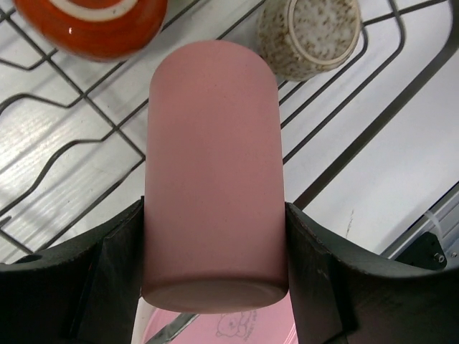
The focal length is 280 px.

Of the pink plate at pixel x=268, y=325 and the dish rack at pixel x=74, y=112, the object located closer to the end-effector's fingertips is the dish rack.
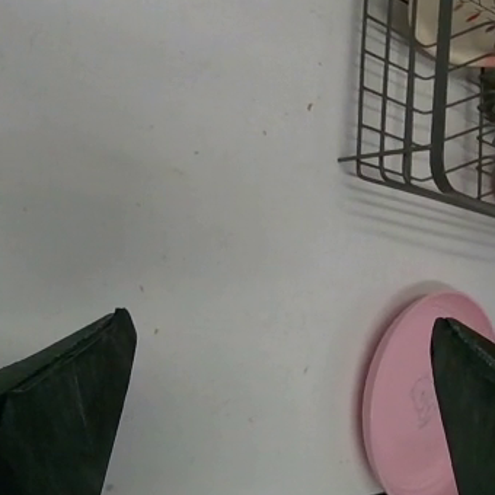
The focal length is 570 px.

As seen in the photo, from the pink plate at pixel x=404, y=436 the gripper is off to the left.
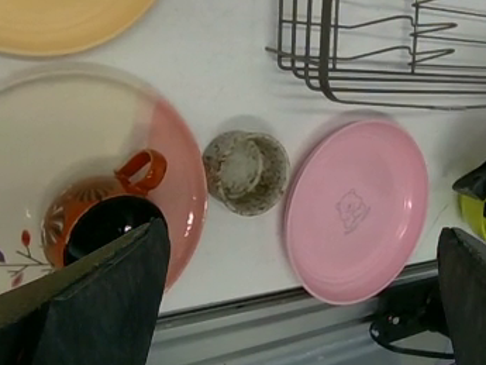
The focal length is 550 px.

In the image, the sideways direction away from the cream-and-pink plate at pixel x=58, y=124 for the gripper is right.
